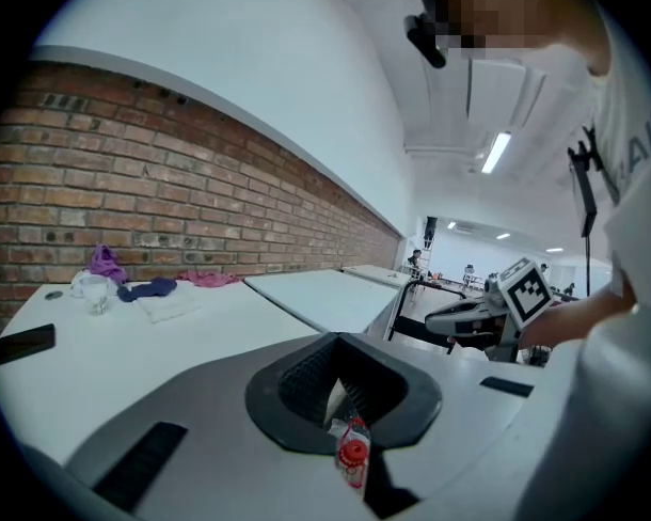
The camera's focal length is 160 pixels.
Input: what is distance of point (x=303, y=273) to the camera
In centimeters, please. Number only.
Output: 106.3
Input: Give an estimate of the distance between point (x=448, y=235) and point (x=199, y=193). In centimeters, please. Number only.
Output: 657.2
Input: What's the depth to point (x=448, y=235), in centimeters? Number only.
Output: 484.5
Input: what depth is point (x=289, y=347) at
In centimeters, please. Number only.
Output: 8.9
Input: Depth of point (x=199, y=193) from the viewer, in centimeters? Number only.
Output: 50.1
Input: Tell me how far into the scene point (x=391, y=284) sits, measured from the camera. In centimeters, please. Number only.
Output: 128.4
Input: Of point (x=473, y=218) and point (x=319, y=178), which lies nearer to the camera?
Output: point (x=319, y=178)
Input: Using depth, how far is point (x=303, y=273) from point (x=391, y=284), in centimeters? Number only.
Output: 73.9
